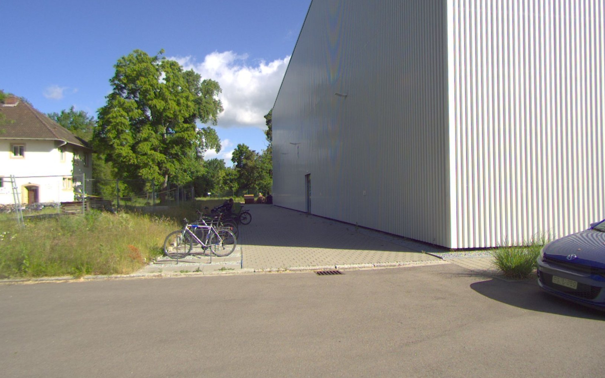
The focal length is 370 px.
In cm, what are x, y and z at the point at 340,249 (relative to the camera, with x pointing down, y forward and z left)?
(152, 950, -98)

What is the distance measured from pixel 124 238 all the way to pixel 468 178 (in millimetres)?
8451

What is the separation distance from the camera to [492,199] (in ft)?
30.3

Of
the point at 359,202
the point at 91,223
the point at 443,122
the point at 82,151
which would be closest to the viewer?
the point at 443,122

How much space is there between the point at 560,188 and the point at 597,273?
234 inches

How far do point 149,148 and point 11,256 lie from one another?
3670cm

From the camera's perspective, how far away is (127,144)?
135 ft

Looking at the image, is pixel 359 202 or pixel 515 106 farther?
pixel 359 202

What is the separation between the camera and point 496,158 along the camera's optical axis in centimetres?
927

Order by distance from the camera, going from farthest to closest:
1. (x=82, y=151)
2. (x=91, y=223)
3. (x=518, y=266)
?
(x=82, y=151) > (x=91, y=223) > (x=518, y=266)

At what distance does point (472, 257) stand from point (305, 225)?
9152mm

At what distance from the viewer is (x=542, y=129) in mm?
9520

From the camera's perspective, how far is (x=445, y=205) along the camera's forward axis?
29.8ft

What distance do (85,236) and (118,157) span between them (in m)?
36.6

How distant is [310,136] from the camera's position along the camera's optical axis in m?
25.8

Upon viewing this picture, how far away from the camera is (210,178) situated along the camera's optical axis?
62.0 metres

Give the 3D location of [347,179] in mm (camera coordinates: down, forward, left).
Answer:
(-426, 17207, -2114)

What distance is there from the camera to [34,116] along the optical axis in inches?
1590

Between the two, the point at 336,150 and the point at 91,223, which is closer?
the point at 91,223

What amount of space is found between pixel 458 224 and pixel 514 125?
2877 millimetres

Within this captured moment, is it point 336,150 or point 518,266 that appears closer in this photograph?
point 518,266

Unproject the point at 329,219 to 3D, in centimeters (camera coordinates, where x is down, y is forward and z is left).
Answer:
(154, 1939, -143)

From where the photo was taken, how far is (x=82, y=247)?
7283mm
